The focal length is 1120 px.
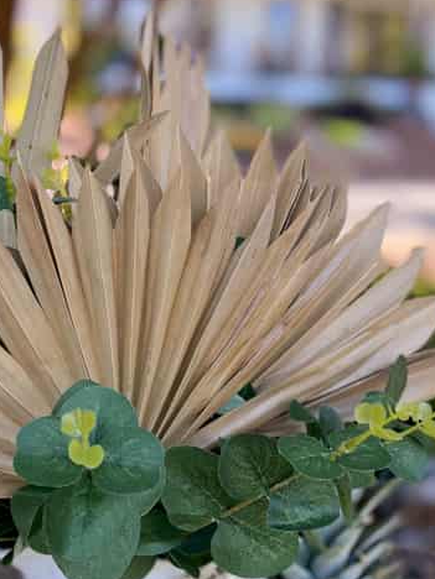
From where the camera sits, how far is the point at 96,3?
412 inches

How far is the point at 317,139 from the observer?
29.3 ft

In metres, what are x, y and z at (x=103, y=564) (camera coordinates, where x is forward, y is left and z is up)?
(0.56, 0.06, -0.14)

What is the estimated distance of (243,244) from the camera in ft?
2.16

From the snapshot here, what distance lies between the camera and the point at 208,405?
66 cm

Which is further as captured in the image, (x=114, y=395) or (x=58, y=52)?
(x=58, y=52)

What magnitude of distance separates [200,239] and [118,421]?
0.39ft

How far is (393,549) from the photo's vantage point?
976 millimetres

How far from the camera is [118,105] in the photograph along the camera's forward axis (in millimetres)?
3403

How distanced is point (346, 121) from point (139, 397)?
14.2 m

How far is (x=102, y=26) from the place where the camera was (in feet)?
9.61

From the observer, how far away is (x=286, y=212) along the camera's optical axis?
27.9 inches

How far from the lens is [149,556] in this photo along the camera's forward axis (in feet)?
2.18

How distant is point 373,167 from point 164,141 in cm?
1100

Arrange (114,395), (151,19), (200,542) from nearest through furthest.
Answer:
(114,395), (200,542), (151,19)

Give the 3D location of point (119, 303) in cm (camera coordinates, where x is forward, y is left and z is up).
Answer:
(63, 6, -1)

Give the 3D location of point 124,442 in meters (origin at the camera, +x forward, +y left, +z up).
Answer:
(0.55, 0.05, -0.08)

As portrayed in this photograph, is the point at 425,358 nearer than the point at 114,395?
No

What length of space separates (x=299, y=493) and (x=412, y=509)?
1736 mm

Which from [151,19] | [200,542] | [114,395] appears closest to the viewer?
[114,395]

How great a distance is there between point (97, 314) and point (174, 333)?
0.15ft

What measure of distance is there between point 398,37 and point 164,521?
1874 centimetres

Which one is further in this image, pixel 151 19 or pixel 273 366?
pixel 151 19
